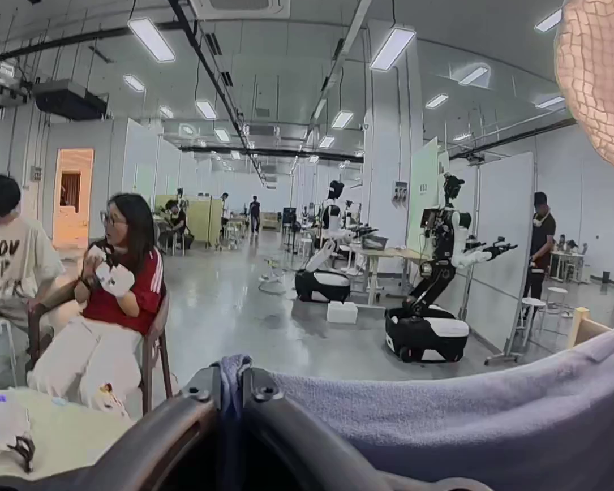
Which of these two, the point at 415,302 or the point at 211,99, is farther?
the point at 211,99

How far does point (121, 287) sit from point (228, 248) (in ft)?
20.172

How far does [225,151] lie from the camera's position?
24.294ft

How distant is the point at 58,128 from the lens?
18.198ft

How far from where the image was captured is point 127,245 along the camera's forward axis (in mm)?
1214

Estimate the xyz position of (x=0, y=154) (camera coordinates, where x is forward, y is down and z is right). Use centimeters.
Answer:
(473.1, -209.5, -681.4)

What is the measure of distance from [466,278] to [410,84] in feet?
13.974

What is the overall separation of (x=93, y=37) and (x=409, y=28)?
4.485 m

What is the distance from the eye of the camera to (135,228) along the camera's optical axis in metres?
1.223

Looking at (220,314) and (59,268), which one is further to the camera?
(220,314)

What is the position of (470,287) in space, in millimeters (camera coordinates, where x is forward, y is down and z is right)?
(3370, 473, 1859)

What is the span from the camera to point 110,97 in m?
6.017

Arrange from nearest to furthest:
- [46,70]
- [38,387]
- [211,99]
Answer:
1. [38,387]
2. [46,70]
3. [211,99]

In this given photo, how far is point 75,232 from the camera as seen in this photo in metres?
5.936

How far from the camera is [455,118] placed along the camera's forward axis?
7332 mm

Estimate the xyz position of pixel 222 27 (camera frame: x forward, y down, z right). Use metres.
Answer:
(5.545, -4.592, -1.542)

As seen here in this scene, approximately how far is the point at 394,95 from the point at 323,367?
17.970 feet

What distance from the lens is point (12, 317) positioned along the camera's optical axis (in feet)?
3.694

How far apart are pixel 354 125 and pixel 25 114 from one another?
7758mm

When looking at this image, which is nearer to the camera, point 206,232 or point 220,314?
point 220,314

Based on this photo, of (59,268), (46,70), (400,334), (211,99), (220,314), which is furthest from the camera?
(211,99)

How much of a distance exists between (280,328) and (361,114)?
217.40 inches

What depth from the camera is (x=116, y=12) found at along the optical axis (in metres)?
4.158
